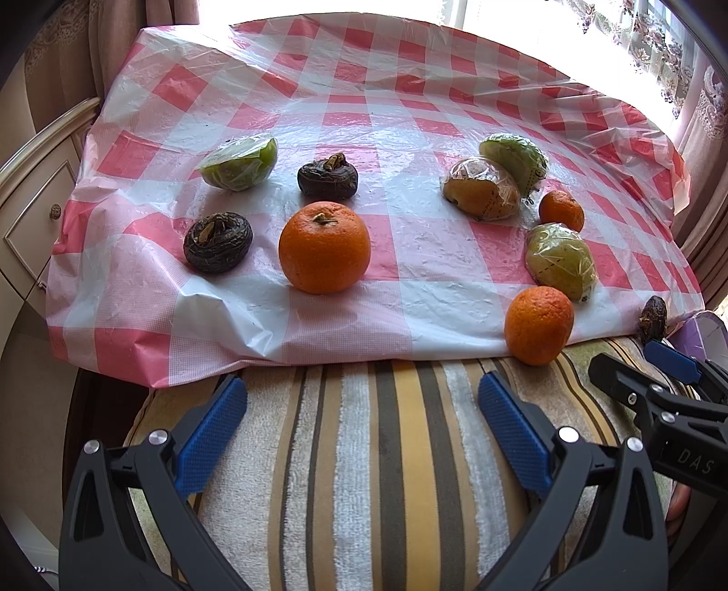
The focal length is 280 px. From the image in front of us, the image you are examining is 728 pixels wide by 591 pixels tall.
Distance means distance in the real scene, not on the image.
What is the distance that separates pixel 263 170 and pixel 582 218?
0.808ft

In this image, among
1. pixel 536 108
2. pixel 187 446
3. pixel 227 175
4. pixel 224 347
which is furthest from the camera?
pixel 536 108

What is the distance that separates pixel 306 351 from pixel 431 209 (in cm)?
13.2

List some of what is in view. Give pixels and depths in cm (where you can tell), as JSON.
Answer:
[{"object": "wrapped green wedge", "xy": [240, 162], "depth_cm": 15.6}, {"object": "red-and-white checked plastic cloth", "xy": [410, 255], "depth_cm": 15.9}, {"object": "cream cabinet", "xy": [32, 205]}]

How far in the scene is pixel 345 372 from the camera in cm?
11.6

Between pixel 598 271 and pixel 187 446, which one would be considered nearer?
pixel 187 446

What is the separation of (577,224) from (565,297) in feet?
0.344

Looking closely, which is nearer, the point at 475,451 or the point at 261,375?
the point at 475,451

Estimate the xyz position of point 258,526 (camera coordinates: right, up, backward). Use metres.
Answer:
(-0.036, -0.078, -0.068)

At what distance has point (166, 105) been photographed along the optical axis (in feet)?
0.645

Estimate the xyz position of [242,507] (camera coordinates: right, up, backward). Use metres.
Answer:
(-0.043, -0.074, -0.072)

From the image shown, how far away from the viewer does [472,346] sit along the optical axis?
126 millimetres

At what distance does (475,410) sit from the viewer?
0.343 ft

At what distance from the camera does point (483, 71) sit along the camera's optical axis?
413 mm

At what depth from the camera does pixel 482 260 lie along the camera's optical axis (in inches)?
6.37

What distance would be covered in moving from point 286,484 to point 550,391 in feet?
0.399

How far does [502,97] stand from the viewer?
42.8 cm

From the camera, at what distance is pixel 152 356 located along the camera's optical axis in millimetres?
92
